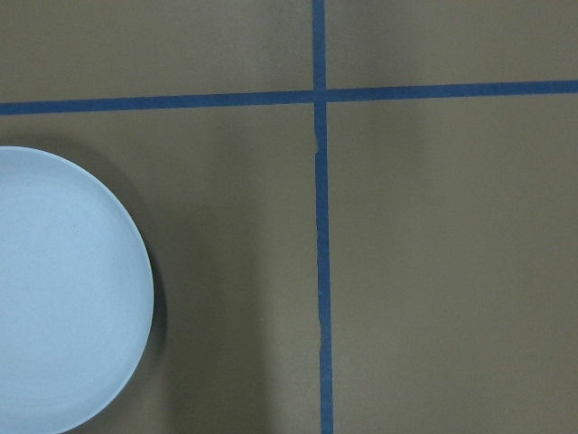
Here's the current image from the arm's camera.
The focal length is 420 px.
**What depth would a depth sensor at the camera report for the surface at (555, 297)? Answer in a sentence.**
That's 0.332 m.

**Camera-to-surface at (489, 45) range? Answer in a sentence.**
Its depth is about 0.329 m.

**What depth would a depth sensor at the camera report for the surface at (78, 318)? Tell me briefly.**
Looks like 0.344 m.

**i need the depth for the surface at (421, 381)
Tell me briefly.**
Around 0.338 m.

**How far does the surface at (421, 381) sit from the surface at (489, 45)? Tell me briefly.**
Just about 0.273 m.

**Could you tell me how far apart the surface at (78, 318) and the surface at (555, 297) really are? Tell me briefly.**
Best guess: 0.387 m.

**Find the distance between the surface at (468, 311) and the camera. Tell me briefly.**
About 0.335 m from the camera.

**Not the pixel distance, the real one: how far is the surface at (166, 233) from the surface at (4, 326)? Tell me briefly.**
roughly 0.157 m

